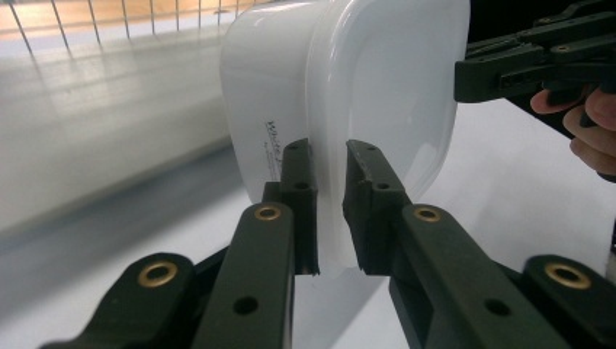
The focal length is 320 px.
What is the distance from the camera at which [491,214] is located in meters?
0.303

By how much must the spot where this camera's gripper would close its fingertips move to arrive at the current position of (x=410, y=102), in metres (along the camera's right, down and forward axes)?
(0.043, -0.039, 0.051)

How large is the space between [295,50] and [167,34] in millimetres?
273

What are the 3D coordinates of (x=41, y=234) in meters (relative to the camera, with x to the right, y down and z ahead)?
(-0.156, 0.035, 0.183)

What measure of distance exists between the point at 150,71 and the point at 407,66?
0.756 feet

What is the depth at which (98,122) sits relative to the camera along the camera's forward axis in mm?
226

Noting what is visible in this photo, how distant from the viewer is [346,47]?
102mm

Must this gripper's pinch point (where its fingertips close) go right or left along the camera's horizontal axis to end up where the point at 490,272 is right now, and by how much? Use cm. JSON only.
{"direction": "right", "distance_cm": 2.3}

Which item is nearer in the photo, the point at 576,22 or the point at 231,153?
the point at 576,22

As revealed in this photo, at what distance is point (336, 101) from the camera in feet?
0.344

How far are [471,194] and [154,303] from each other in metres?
0.323

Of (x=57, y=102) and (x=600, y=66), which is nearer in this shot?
(x=600, y=66)

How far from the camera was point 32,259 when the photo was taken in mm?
174

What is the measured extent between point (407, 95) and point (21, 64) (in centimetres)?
28.9

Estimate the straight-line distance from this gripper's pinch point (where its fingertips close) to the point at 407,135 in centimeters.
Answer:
7.7

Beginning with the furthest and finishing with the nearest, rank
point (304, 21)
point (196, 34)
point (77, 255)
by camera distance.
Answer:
point (196, 34) > point (77, 255) > point (304, 21)

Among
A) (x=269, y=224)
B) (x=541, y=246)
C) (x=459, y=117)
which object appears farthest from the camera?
(x=459, y=117)

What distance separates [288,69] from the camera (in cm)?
11.7

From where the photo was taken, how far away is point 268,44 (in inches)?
4.90

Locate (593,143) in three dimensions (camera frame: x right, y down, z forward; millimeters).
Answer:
(176, -19, 193)

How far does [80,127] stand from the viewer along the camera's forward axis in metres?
0.220

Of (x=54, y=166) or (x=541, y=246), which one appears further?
(x=541, y=246)

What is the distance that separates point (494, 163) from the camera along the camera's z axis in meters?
0.360

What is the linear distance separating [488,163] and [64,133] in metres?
0.399

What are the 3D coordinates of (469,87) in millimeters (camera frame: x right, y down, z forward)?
(88, -47, 170)

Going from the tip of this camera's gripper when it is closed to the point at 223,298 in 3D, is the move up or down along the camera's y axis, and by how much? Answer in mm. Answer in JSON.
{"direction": "down", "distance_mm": 18}
